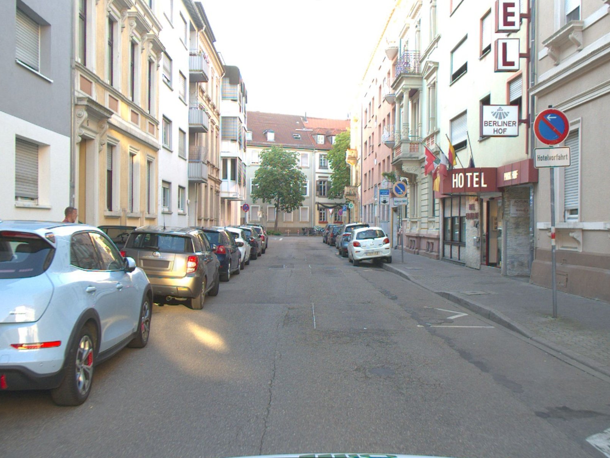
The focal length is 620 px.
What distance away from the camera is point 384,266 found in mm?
24704

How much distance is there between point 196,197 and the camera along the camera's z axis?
3494 centimetres

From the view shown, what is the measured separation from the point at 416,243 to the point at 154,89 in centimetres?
1432

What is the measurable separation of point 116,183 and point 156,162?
534cm

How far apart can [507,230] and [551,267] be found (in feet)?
12.5

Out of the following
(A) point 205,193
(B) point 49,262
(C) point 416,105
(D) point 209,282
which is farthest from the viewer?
(A) point 205,193

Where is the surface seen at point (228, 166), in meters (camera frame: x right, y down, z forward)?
(-5.78, -4.50, 46.33)

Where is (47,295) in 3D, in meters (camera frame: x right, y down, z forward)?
(-2.10, 0.52, 5.08)

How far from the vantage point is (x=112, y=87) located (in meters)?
18.7

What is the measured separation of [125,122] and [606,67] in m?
14.5

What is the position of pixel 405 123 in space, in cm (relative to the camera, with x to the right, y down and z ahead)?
(497, -500, 3045)

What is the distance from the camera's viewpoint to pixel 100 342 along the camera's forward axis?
5175 millimetres

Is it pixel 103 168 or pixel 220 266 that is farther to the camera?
pixel 103 168

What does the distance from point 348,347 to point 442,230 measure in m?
18.9

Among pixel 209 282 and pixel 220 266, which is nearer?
pixel 209 282

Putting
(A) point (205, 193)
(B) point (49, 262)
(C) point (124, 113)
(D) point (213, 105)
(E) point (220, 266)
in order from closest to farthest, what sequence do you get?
(B) point (49, 262) → (E) point (220, 266) → (C) point (124, 113) → (A) point (205, 193) → (D) point (213, 105)

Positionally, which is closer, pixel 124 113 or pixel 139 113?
pixel 124 113

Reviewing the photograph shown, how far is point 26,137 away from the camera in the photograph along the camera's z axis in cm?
1293

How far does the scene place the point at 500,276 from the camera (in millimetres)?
17606

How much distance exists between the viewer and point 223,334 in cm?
891

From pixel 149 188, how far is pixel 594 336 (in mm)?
19344

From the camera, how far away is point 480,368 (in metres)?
6.97

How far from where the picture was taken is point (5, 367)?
15.9 ft
